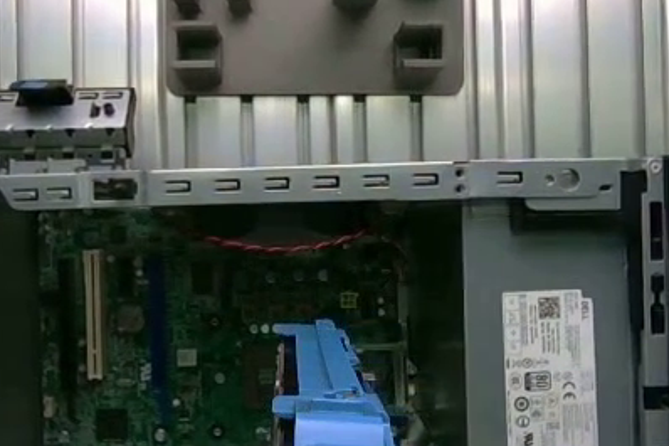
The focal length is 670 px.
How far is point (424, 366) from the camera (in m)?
0.409
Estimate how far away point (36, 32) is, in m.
0.472
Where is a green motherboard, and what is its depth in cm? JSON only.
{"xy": [189, 362], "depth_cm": 44.9}
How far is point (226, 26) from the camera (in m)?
0.463
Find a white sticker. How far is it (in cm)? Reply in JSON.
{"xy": [548, 369], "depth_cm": 31.0}
